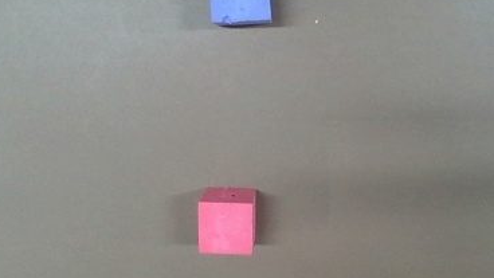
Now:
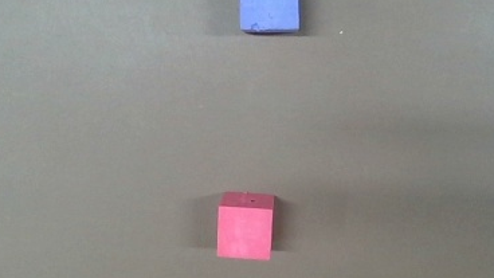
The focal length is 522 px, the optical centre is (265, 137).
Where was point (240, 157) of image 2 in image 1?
[220, 152]
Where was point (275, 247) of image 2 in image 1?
[259, 242]
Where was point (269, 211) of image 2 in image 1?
[250, 205]
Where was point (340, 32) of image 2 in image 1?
[315, 22]
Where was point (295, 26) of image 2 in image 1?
[267, 17]
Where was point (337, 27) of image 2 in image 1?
[312, 16]
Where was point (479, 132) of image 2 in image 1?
[461, 117]
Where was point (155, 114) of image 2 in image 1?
[132, 112]
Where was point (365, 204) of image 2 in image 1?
[348, 195]
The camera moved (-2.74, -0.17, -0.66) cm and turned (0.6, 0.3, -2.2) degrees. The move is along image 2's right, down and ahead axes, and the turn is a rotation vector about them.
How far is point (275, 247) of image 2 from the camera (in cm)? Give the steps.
In image 1: (259, 242)
Lens distortion: small
With the camera's turn undone = (259, 242) rotated by (-0.6, -0.3, 2.2) degrees = (252, 247)
Shift in x = 252 - 275 = -23 px
Pixels from centre = 252 - 265 = -13 px
Depth = (focal length × move right - pixels from centre × move ahead) / shift = (522 × (-2.74) - (-13) × (-0.66)) / (-23) = (-1430.28 - 8.58) / (-23) = -1438.86 / (-23) = 62.6 cm
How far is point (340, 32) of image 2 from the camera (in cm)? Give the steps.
In image 1: (315, 22)
Lens distortion: small
With the camera's turn undone = (315, 22) rotated by (-0.6, -0.3, 2.2) degrees = (316, 30)
Shift in x = 316 - 340 = -24 px
Pixels from centre = 316 - 265 = 51 px
Depth = (focal length × move right - pixels from centre × move ahead) / shift = (522 × (-2.74) - 51 × (-0.66)) / (-24) = (-1430.28 - (-33.66)) / (-24) = -1396.62 / (-24) = 58.2 cm
